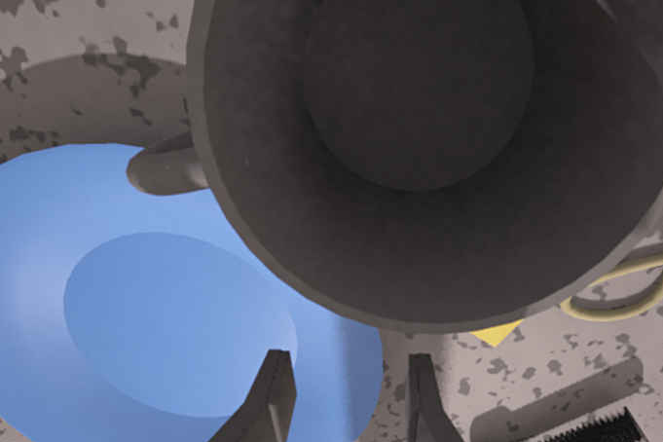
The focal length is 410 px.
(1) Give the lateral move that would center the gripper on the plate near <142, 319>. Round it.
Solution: Left: 4 in.
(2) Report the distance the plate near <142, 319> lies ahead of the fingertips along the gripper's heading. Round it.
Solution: 3 in.
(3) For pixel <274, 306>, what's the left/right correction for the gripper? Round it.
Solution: Left: 2 in.
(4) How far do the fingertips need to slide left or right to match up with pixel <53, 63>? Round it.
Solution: Left: 5 in.
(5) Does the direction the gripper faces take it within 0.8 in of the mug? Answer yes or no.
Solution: No.
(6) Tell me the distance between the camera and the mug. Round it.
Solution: 6 in.
